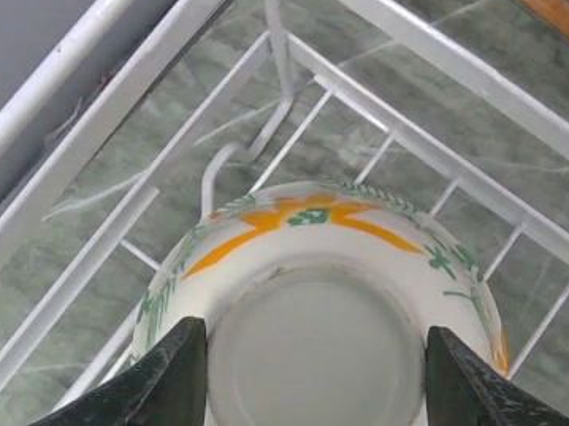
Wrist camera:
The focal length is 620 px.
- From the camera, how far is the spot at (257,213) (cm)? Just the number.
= 16.9
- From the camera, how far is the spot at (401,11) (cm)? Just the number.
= 16.4
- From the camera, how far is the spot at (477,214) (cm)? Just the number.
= 25.3
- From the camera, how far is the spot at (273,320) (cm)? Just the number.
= 14.7
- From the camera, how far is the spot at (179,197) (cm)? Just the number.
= 26.1
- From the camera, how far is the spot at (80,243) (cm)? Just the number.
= 25.9
